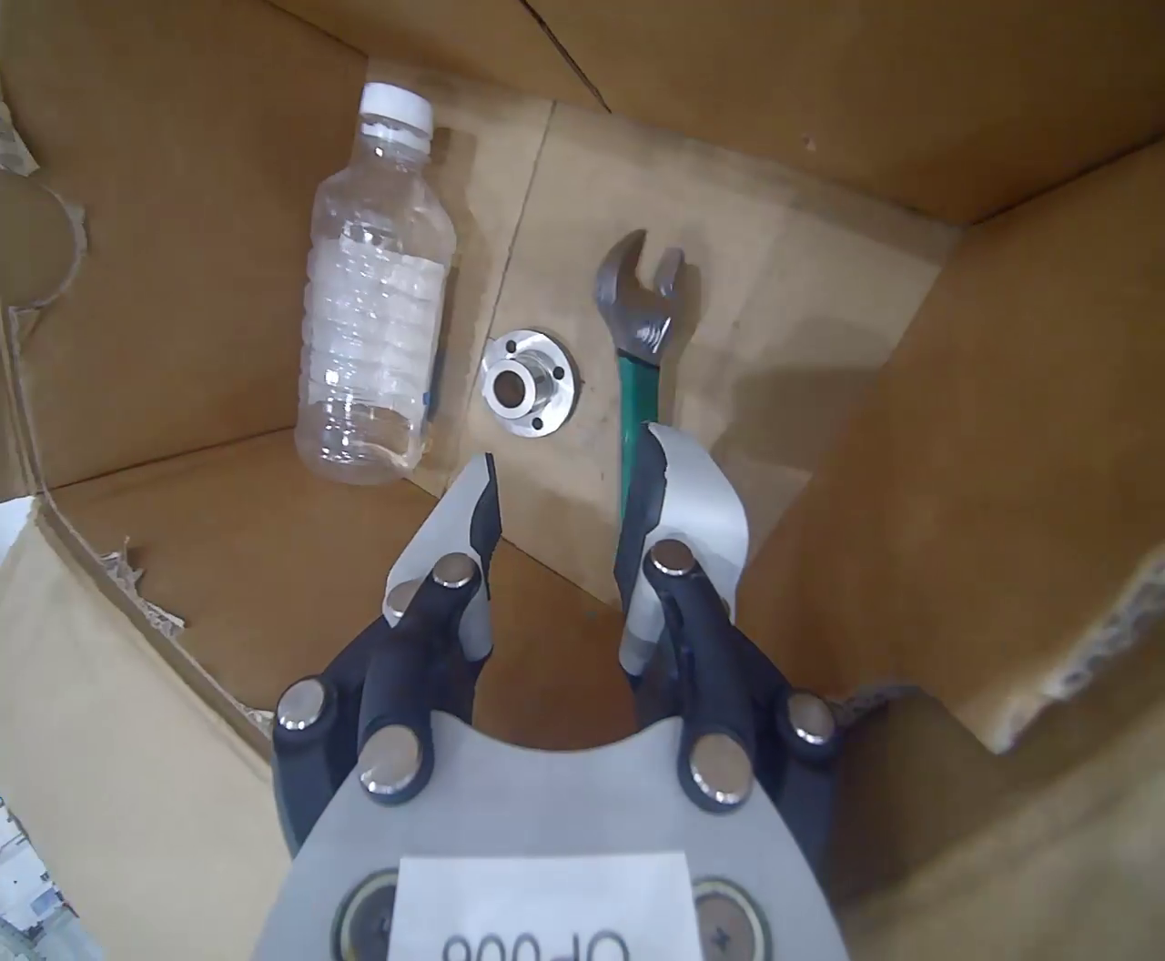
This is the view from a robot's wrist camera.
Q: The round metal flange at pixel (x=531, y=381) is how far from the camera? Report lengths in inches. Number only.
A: 8.3
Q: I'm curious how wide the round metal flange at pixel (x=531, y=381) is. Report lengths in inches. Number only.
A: 1.9
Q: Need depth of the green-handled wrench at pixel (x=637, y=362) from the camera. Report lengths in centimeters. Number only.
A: 17.9
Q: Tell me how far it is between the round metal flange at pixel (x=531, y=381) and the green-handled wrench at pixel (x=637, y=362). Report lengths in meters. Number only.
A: 0.056
